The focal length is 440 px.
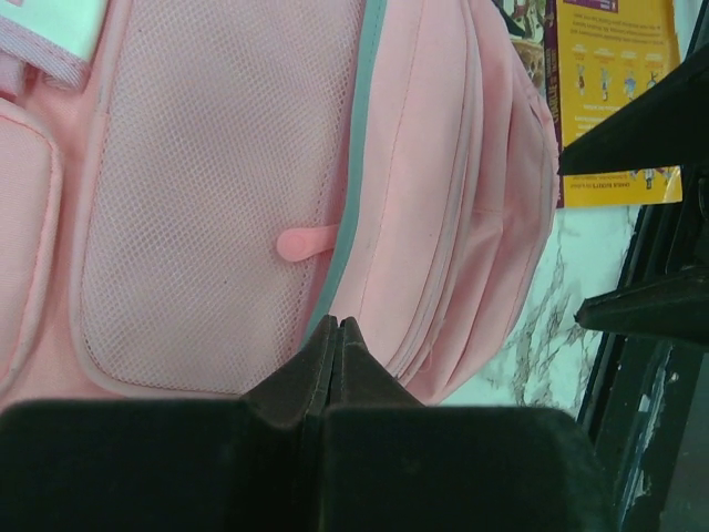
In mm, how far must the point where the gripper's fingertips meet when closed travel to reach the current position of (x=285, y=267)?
46

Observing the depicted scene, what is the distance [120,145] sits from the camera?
15.4cm

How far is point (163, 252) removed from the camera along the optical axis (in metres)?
0.16

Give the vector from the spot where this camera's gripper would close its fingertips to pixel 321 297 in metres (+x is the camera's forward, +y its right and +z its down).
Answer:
(0.038, -0.009, -0.007)

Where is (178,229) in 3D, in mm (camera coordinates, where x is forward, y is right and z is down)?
(165, -68, -16)

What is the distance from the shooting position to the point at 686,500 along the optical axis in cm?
44.1

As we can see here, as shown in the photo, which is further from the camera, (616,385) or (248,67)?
(616,385)

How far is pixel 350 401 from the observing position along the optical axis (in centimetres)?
7.7

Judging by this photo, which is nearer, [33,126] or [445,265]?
[33,126]

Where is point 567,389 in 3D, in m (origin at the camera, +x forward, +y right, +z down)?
(0.362, 0.177, 0.100)

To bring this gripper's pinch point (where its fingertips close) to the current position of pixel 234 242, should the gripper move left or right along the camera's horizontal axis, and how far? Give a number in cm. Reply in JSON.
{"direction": "left", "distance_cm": 4.3}

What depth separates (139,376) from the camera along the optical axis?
16.2 cm

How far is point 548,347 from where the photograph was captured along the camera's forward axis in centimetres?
35.1

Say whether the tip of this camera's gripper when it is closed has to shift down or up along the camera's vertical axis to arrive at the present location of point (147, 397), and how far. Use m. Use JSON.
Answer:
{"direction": "down", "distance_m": 0.029}

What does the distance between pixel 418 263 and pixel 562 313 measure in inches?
8.26

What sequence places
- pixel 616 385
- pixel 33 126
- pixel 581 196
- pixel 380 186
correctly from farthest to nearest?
1. pixel 616 385
2. pixel 581 196
3. pixel 380 186
4. pixel 33 126

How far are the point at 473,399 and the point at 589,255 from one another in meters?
0.16

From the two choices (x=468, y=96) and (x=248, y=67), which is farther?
(x=468, y=96)

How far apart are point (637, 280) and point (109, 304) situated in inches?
16.66

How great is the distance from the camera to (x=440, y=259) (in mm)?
208

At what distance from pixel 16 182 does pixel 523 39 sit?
0.32 m

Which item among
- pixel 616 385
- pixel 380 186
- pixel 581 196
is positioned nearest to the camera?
pixel 380 186

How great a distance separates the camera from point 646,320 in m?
0.13

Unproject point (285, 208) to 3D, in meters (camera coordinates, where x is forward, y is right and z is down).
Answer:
(0.181, -0.030, -0.026)

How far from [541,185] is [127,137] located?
200mm

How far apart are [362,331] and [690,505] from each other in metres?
0.47

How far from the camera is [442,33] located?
0.640ft
